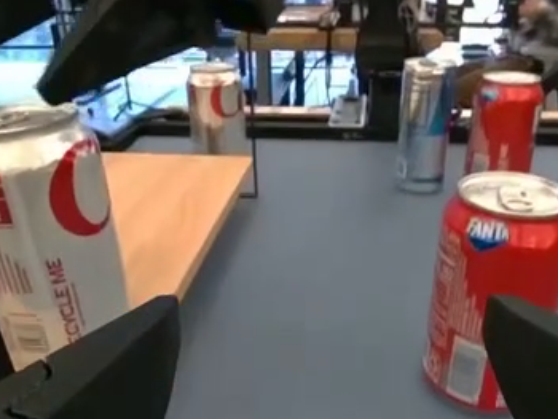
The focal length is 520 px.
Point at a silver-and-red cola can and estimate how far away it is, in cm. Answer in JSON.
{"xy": [220, 137], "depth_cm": 58.4}
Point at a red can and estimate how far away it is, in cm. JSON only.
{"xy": [507, 238], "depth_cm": 23.1}
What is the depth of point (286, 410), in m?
0.291
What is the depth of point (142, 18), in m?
0.212
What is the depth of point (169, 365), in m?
0.099
